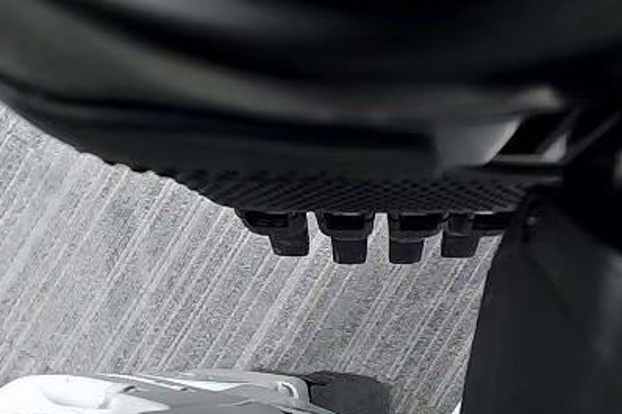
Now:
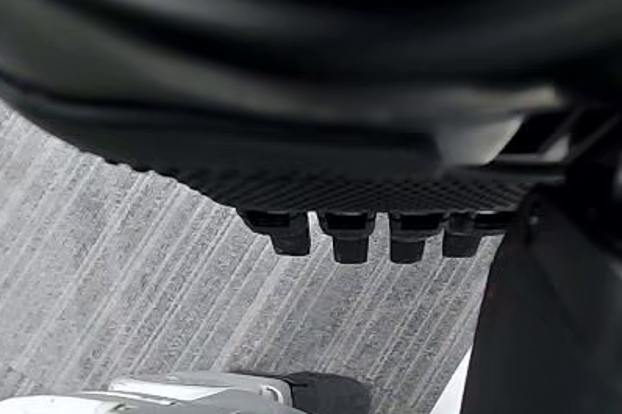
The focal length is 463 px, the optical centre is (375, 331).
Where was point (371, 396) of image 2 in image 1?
[391, 395]
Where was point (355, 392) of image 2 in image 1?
[375, 391]
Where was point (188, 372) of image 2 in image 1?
[211, 370]
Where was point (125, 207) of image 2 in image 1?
[153, 212]
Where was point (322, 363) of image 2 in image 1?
[342, 362]
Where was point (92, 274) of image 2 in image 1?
[123, 277]
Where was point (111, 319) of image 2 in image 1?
[140, 320]
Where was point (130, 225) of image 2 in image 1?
[158, 230]
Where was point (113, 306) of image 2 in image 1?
[142, 308]
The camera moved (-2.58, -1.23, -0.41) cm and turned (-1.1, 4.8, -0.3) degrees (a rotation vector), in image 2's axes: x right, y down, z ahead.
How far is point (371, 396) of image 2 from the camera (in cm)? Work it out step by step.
Match in image 1: (391, 395)
Lens distortion: small
With the camera's turn undone = (391, 395) rotated by (1.1, -4.8, 0.3) degrees = (352, 386)
Disparity in x = 352 − 371 = -19 px
Pixels from centre = 352 − 375 = -23 px
Depth = (focal length × move right − pixels from centre × move ahead) ÷ disparity = (463 × (-2.58) − (-23) × (-0.41)) ÷ (-19) = (-1194.54 − 9.43) ÷ (-19) = -1203.97 ÷ (-19) = 63.4 cm
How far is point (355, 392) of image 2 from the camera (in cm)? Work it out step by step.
Match in image 1: (375, 391)
Lens distortion: small
With the camera's turn undone = (375, 391) rotated by (1.1, -4.8, 0.3) degrees = (336, 382)
Disparity in x = 336 − 355 = -19 px
Pixels from centre = 336 − 375 = -39 px
Depth = (focal length × move right − pixels from centre × move ahead) ÷ disparity = (463 × (-2.58) − (-39) × (-0.41)) ÷ (-19) = (-1194.54 − 15.99) ÷ (-19) = -1210.53 ÷ (-19) = 63.7 cm
